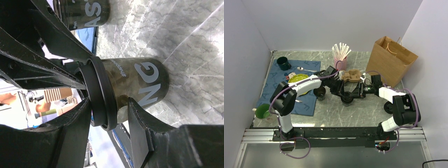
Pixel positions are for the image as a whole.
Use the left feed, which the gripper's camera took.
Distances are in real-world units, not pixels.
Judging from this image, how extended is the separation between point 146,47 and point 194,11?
0.080 m

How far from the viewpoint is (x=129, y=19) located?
0.232 meters

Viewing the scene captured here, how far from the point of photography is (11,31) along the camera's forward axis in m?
0.144

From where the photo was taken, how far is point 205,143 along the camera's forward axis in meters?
0.031

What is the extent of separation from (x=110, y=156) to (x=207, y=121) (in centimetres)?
42.8

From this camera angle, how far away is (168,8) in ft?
0.523

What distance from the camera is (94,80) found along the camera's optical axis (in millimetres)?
131

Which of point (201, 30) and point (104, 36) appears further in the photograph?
point (104, 36)

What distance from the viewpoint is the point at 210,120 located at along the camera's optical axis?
0.144m

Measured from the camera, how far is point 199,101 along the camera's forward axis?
0.150 meters

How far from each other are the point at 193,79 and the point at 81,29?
0.390m

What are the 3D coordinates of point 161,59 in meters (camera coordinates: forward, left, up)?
(0.186, -0.064, 0.033)

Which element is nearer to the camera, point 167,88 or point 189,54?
point 189,54

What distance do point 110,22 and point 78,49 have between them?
0.489 ft

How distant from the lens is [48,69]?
14.2 cm

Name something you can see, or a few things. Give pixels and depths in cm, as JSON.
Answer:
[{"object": "cup wall", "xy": [140, 80], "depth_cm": 14.5}, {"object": "black lid", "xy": [101, 94], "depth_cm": 12.8}]

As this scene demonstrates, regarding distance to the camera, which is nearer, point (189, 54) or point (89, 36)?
point (189, 54)

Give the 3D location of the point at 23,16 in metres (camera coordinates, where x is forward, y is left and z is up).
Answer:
(0.153, 0.102, 0.074)
